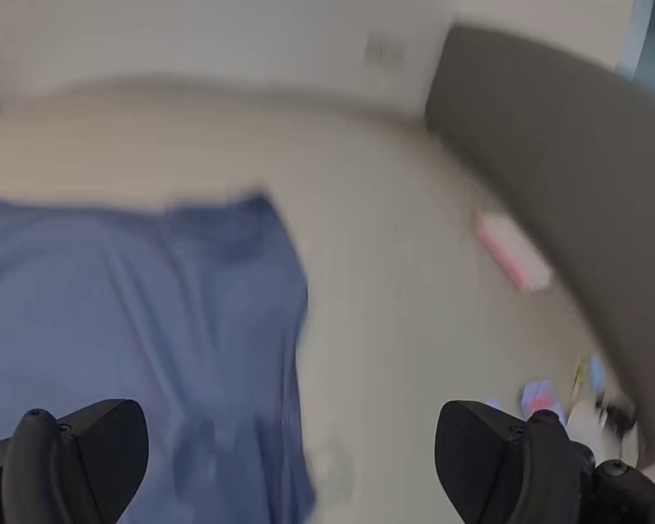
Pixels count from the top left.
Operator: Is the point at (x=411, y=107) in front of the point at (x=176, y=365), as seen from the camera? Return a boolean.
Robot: False
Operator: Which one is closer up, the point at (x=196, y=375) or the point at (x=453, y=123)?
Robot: The point at (x=196, y=375)
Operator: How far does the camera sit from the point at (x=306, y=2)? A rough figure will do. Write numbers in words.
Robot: Ninety-one centimetres
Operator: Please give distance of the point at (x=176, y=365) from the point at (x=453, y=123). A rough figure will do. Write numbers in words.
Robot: One hundred twenty-one centimetres
